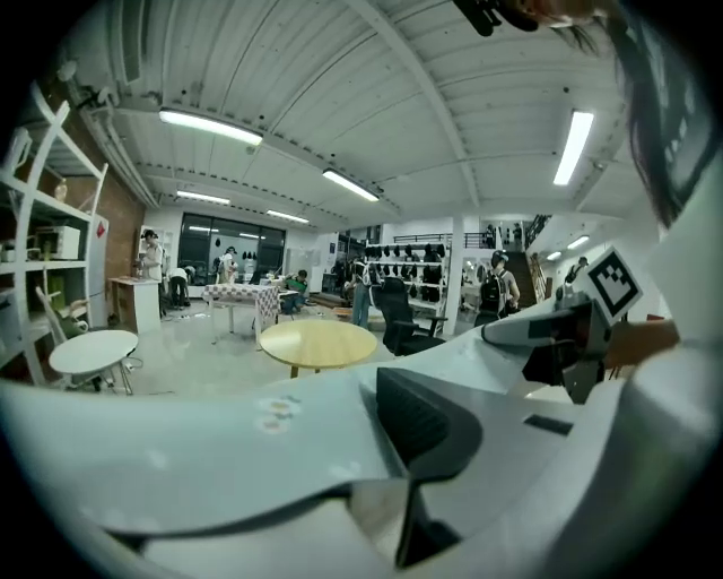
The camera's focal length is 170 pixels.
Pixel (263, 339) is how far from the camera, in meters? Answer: The depth is 0.7 metres.
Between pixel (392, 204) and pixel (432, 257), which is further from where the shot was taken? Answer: Pixel (392, 204).
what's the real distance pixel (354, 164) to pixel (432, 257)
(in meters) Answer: I get 2.3 metres.
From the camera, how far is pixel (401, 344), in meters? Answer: That's 1.5 metres.
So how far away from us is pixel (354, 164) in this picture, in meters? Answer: Around 2.5 metres.
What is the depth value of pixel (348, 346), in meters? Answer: Close to 0.8 metres.
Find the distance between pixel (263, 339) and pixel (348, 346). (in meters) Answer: 0.4 metres or so.
